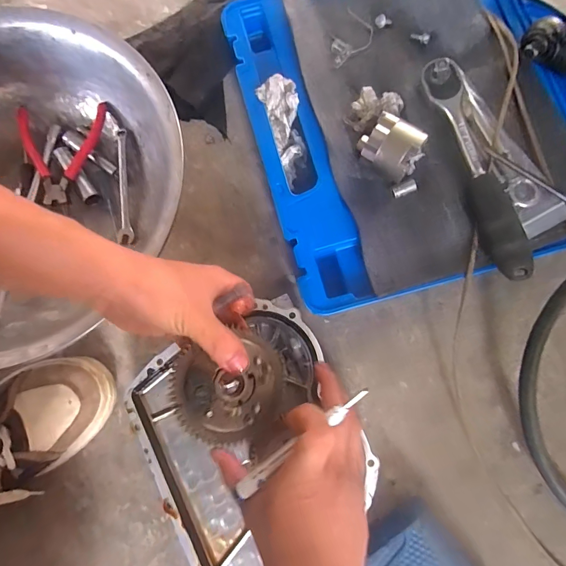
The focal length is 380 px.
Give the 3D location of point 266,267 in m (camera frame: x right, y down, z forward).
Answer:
(-0.019, -0.018, 0.441)

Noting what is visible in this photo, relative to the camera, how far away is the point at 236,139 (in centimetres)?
48.1

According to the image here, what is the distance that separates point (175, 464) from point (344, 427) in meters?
0.204

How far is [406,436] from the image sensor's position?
400 mm

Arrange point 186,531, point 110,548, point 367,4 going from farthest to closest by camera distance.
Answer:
point 367,4 → point 110,548 → point 186,531

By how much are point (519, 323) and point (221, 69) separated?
460mm

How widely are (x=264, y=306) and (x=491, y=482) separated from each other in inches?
11.71

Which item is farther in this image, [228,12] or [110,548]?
[228,12]

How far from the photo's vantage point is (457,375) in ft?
1.334

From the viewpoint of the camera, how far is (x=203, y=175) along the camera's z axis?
18.56 inches

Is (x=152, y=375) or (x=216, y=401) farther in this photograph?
(x=152, y=375)

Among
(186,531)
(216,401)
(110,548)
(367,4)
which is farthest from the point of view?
(367,4)

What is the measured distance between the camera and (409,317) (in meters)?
0.426

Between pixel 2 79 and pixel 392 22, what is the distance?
46.7 cm

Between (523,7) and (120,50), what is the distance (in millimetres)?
454

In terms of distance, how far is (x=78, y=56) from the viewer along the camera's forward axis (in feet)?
1.356

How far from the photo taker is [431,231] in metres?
0.395

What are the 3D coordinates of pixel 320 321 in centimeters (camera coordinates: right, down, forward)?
(4.3, 4.4, 43.0)

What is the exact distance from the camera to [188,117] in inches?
18.74

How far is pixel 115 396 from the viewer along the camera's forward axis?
413mm

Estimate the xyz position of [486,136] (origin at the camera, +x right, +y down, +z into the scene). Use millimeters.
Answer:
(215, -155, 397)

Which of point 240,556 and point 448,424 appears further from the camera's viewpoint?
point 448,424

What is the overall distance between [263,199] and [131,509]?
1.228 ft
